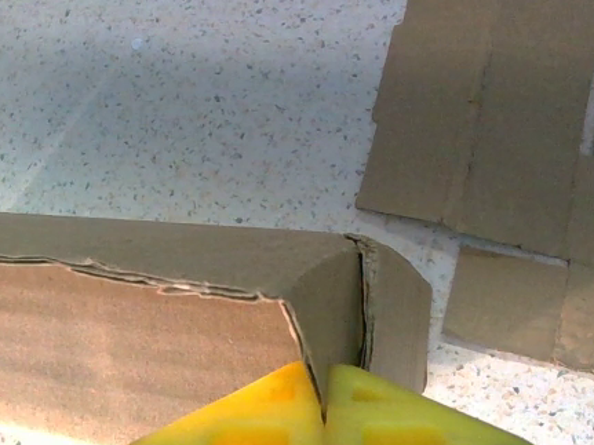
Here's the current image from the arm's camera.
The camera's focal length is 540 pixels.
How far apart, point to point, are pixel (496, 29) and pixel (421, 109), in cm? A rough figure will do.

6 cm

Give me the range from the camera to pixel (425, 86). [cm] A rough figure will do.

28 cm

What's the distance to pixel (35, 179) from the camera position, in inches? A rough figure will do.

14 in

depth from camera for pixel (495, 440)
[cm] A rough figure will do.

7 cm

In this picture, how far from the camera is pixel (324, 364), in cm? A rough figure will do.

9 cm

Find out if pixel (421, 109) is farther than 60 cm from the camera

No

